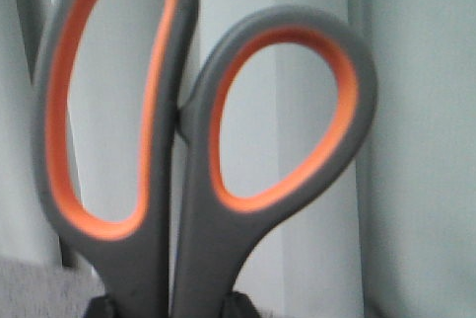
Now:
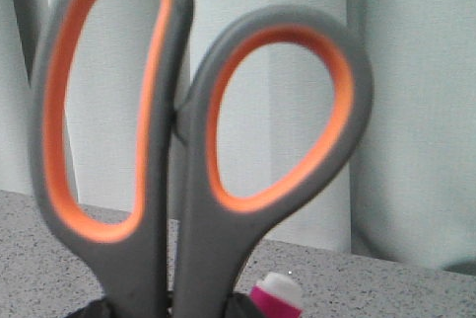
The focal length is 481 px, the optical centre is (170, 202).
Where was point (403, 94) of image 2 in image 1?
[410, 178]
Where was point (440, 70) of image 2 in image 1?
[445, 158]
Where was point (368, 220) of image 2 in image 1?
[380, 298]
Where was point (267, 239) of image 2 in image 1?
[280, 316]
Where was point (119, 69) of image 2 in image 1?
[134, 150]
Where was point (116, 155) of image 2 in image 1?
hidden
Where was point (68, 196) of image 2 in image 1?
moved
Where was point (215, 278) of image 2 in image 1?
moved
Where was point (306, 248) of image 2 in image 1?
out of view
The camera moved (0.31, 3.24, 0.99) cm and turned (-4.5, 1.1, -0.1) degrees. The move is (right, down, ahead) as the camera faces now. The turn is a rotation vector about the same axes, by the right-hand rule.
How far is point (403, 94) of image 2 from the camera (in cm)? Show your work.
Match in image 1: (410, 178)
Lens distortion: small
With the camera's turn undone = (410, 178) rotated by (4.5, -1.1, 0.1) degrees = (400, 141)
Disparity in y = 141 - 94 = 47 px
Pixels from centre = 141 - 202 = -61 px
Depth = (focal length * move down - pixels from centre * move ahead) / disparity = (481 * 3.24 - (-61) * 0.99) / 47 = (1558.44 - (-60.39)) / 47 = 1618.83 / 47 = 34.4 cm
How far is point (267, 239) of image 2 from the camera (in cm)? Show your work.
Match in image 1: (280, 316)
Lens distortion: small
With the camera's turn undone = (280, 316) rotated by (4.5, -1.1, 0.1) degrees = (269, 277)
Disparity in y = 277 - 239 = 38 px
Pixels from centre = 277 - 202 = 75 px
Depth = (focal length * move down - pixels from centre * move ahead) / disparity = (481 * 3.24 - 75 * 0.99) / 38 = (1558.44 - 74.25) / 38 = 1484.19 / 38 = 39.1 cm
